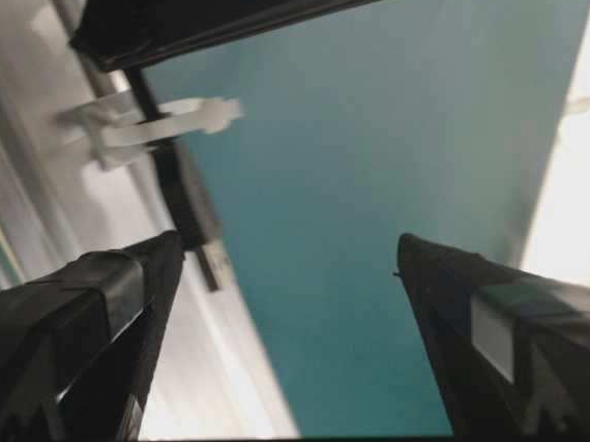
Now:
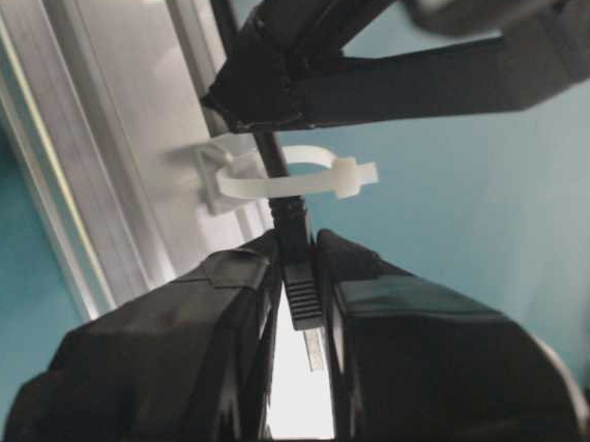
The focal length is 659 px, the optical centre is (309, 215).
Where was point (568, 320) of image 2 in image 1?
hidden
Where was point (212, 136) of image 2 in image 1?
[97, 96]
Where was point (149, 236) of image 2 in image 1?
[43, 195]
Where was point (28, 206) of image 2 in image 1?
out of view
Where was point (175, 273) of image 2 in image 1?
[74, 230]
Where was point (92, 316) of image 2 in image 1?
out of view
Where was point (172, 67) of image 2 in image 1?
[48, 30]
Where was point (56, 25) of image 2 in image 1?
out of view
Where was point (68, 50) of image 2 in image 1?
out of view
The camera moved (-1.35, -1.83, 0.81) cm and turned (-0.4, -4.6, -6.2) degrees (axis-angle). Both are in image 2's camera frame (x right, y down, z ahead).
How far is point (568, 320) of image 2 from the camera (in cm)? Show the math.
Match in image 1: hidden, so can't triangulate
Estimated depth ≈ 33.4 cm
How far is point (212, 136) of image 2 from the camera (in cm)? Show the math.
Match in image 1: (97, 96)
Lens distortion: small
Corrected for the turn = (97, 96) rotated by (0.4, 4.6, 6.2) degrees = (168, 75)
Disparity in y = 75 − 136 = -61 px
Pixels from centre = 75 − 215 = -140 px
Depth = (focal length × move down − pixels from centre × move ahead) / disparity = (659 × (-1.83) − (-140) × 0.81) / (-61) = (-1205.97 − (-113.4)) / (-61) = -1092.57 / (-61) = 17.9 cm
